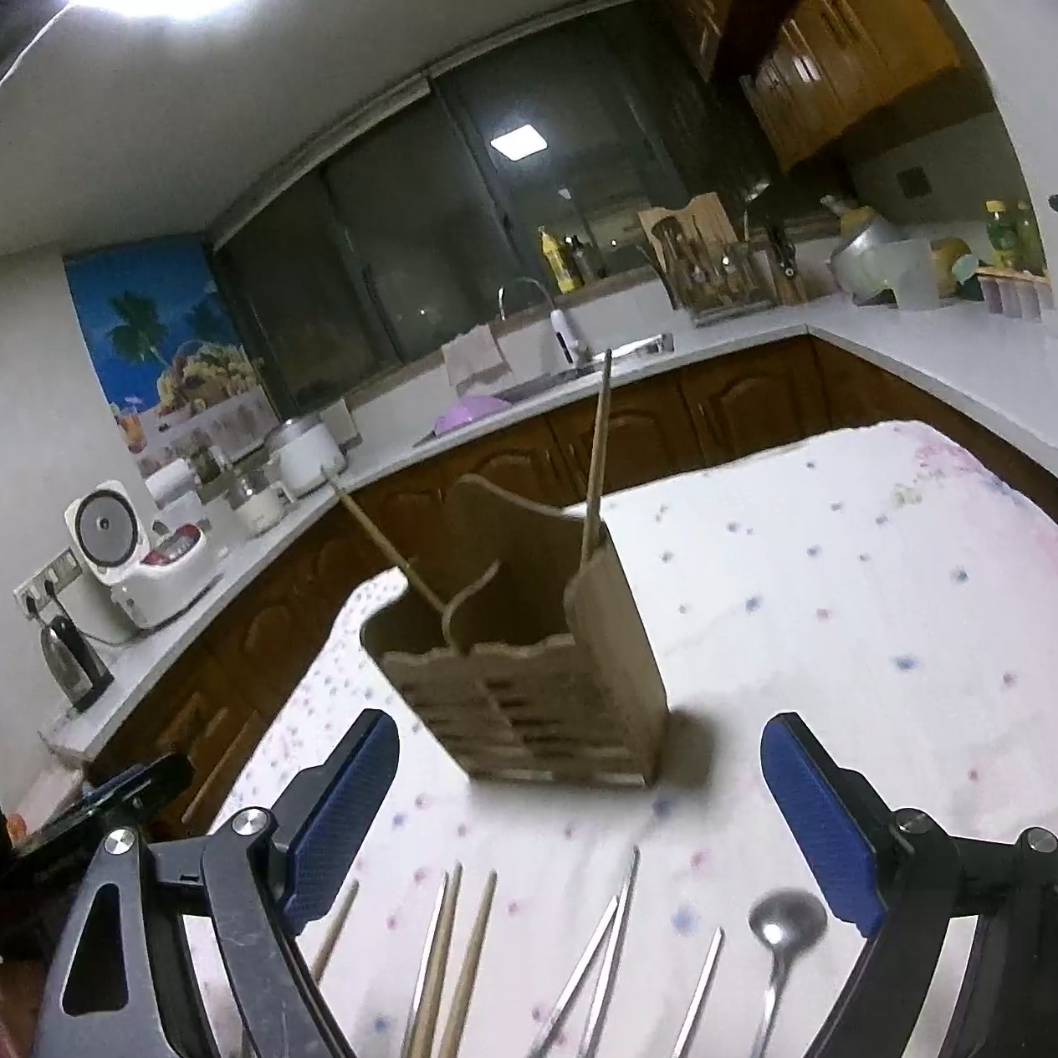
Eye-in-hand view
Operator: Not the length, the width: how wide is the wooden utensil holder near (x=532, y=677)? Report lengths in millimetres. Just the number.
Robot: 178
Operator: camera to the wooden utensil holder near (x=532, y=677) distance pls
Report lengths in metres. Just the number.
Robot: 0.256
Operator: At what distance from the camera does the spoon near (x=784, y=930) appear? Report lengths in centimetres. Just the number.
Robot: 17.7
